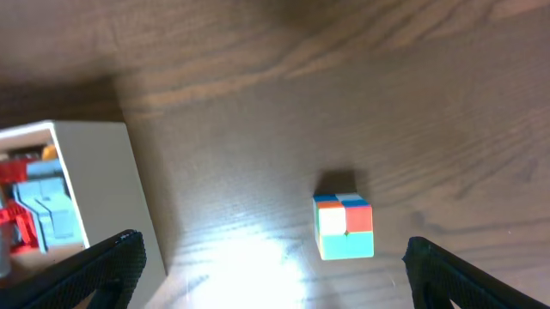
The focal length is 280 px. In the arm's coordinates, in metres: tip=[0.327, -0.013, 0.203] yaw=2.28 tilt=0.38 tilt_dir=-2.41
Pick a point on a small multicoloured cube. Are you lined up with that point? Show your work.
Small multicoloured cube: pixel (345, 225)
Where the gripper would land: (275, 174)
Error right in the picture ≈ 0.066 m
Error up in the picture ≈ -0.041 m
Picture right, in the arm's axes = (cos(yaw), sin(yaw)) = (cos(2.28), sin(2.28)) = (-0.651, 0.759)
Picture up, in the arm's axes = (-sin(yaw), cos(yaw)) = (-0.759, -0.651)
Move = error right × picture right + error up × picture up = 0.066 × (-0.651, 0.759) + (-0.041) × (-0.759, -0.651) = (-0.012, 0.077) m
Goal = tip + move = (0.327, -0.013) + (-0.012, 0.077) = (0.315, 0.064) m
Length of the move = √((-0.012)² + 0.077²) = 0.078 m
Lined up (within 0.02 m)? 0.078 ≥ 0.02, so no
